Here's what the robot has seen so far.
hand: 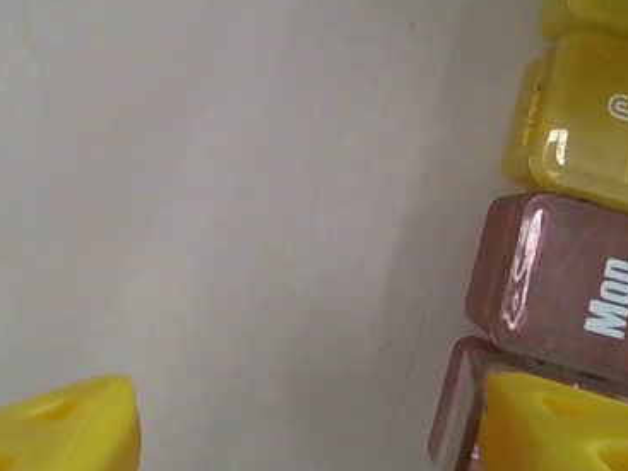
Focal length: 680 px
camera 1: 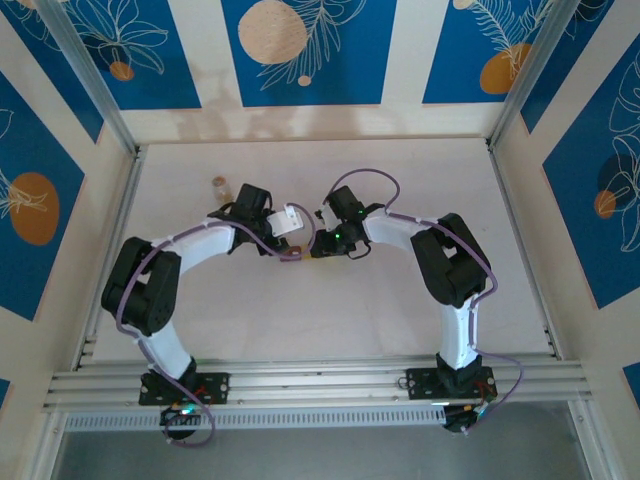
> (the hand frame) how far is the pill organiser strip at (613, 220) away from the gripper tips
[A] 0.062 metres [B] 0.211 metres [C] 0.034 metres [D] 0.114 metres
A
